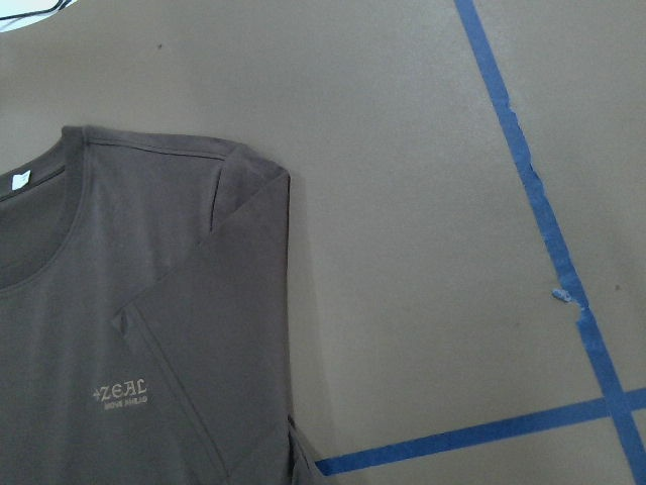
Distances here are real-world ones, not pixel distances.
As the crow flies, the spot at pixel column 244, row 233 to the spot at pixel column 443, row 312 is 5.4 inches.
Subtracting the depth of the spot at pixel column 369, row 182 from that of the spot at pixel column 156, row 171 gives 1.8 inches.
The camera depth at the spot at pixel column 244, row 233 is 12.3 inches.
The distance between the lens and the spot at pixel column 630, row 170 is 10.1 inches.
